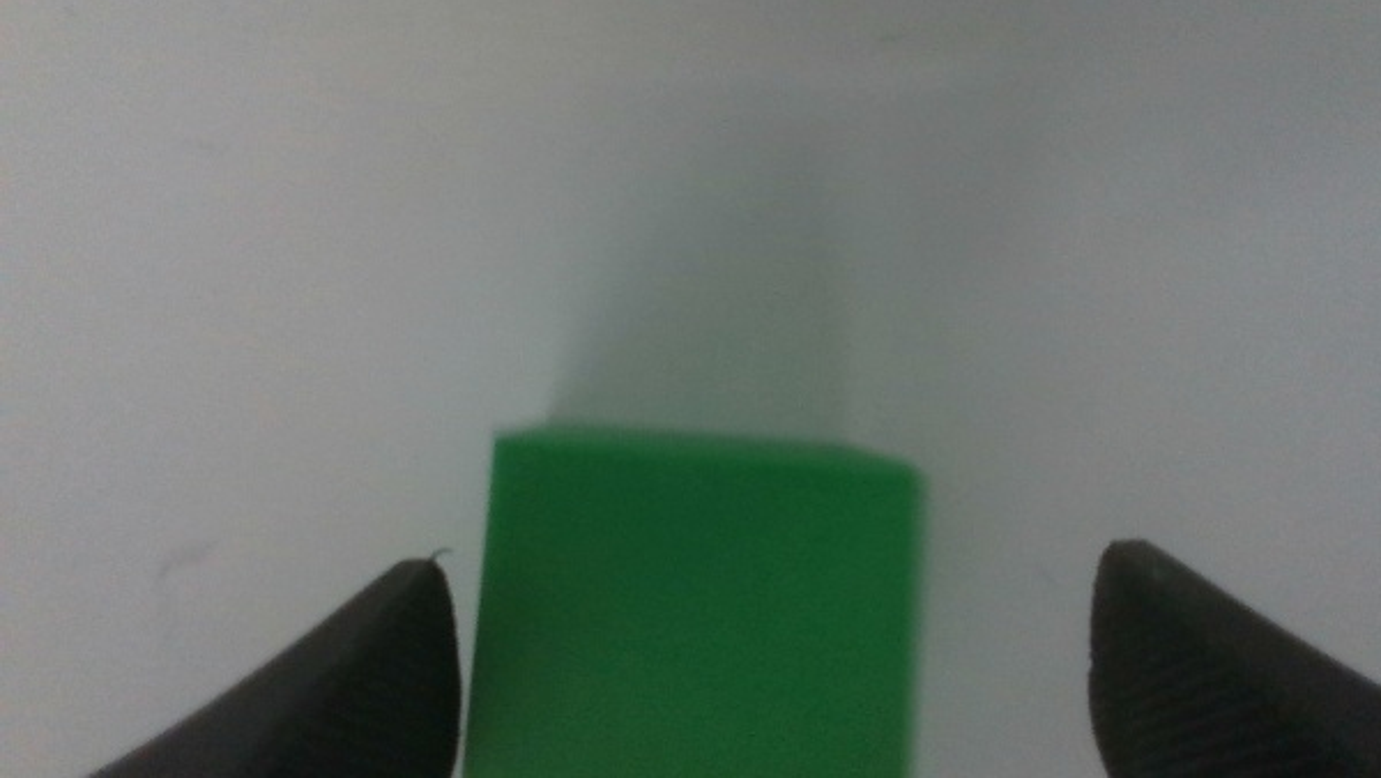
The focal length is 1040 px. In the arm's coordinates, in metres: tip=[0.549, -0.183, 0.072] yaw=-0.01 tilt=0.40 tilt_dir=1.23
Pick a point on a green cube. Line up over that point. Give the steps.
Green cube: pixel (703, 606)
Going straight down, the gripper lands at: (751, 605)
Offset right in the picture ≈ -0.006 m
Offset up in the picture ≈ 0.001 m
Picture right, in the arm's axes = (cos(yaw), sin(yaw)) = (cos(-0.01), sin(-0.01)) = (1.000, -0.010)
Picture up, in the arm's axes = (-sin(yaw), cos(yaw)) = (0.010, 1.000)
Move = offset right × picture right + offset up × picture up = -0.006 × (1.000, -0.010) + 0.001 × (0.010, 1.000) = (-0.006, 0.001) m
Target = tip + move = (0.549, -0.183) + (-0.006, 0.001) = (0.543, -0.182) m
Length of the move = √((-0.006)² + 0.001²) = 0.006 m
Already lined up (within 0.02 m)? 0.006 < 0.02, so yes
